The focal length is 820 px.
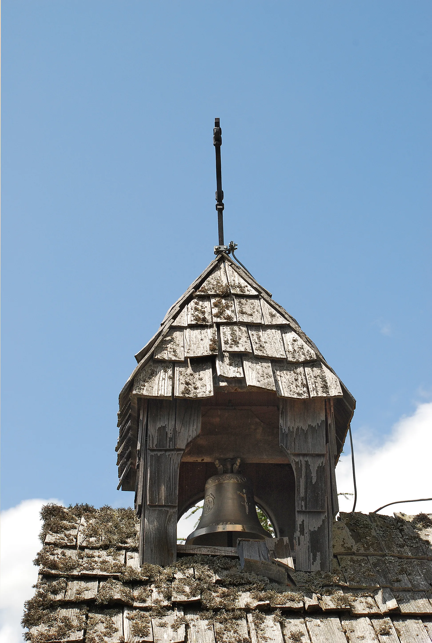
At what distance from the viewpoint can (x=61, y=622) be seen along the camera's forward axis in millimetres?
4680

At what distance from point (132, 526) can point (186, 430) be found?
0.84 m

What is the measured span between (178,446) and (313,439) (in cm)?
94

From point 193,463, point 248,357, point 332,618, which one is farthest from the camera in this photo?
point 193,463

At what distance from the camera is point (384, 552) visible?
5715 millimetres

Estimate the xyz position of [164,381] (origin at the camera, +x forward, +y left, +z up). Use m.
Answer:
(5.73, 0.36, -0.42)

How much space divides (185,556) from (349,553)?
44.7 inches

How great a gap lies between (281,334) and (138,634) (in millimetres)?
2426

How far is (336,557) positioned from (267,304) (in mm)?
1948

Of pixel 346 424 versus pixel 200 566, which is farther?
pixel 346 424

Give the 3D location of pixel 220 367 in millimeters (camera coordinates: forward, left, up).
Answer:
(5711, -30, -319)

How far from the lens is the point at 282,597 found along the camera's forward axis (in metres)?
4.97

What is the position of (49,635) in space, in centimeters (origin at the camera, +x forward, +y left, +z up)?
(456, 92, -174)

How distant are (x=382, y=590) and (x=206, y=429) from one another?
206 cm

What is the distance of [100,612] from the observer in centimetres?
480

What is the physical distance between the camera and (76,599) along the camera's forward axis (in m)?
4.89

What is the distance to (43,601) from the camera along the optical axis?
4.82 m

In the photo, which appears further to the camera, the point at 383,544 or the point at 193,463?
the point at 193,463

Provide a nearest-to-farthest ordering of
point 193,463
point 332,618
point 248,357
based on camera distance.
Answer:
point 332,618, point 248,357, point 193,463

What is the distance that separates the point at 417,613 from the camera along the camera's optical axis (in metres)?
5.00

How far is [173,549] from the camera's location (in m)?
5.36

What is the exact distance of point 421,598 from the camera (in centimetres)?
517

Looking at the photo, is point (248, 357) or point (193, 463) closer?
point (248, 357)
